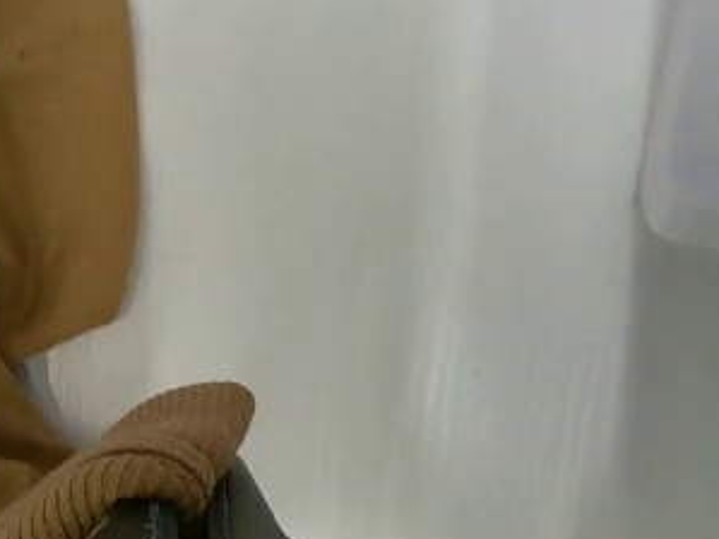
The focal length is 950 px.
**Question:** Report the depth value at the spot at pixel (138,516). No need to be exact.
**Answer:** The camera is 11 cm from the spot at pixel (138,516).

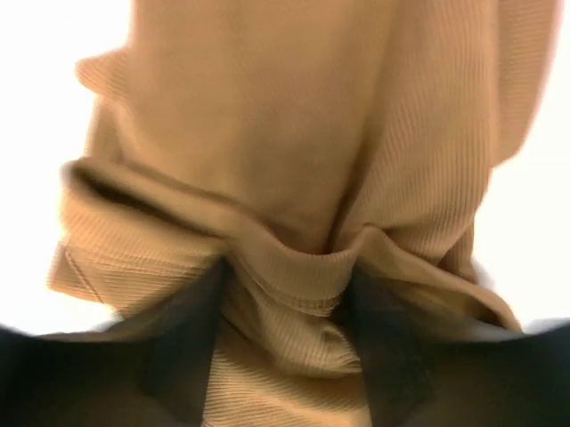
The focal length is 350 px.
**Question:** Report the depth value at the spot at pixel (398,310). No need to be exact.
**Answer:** The camera is 9 cm from the spot at pixel (398,310).

